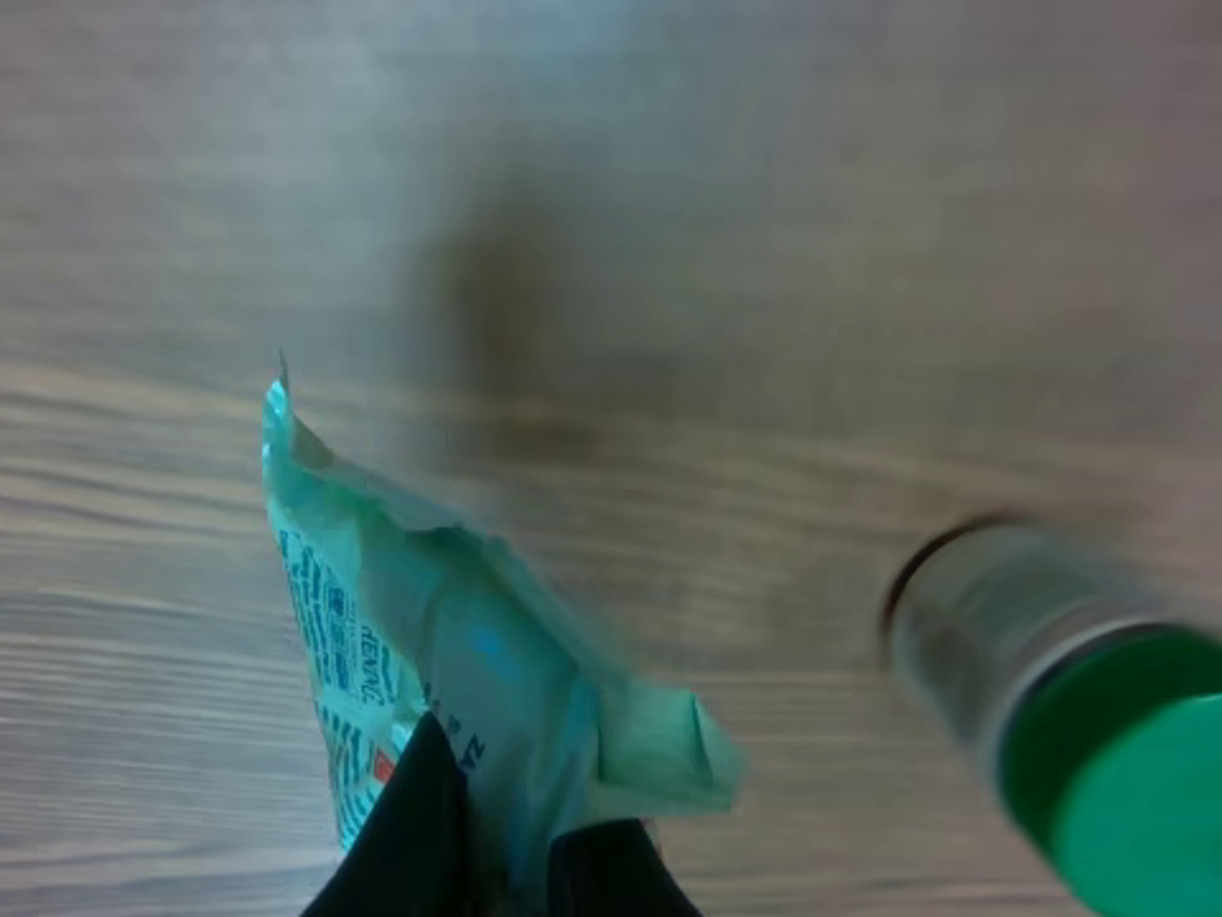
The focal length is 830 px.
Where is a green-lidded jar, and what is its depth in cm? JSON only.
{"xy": [1157, 755], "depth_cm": 16.9}
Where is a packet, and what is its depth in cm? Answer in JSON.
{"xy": [553, 729], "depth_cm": 7.4}
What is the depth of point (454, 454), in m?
0.230
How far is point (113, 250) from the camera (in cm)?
20.8
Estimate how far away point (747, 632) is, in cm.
25.3
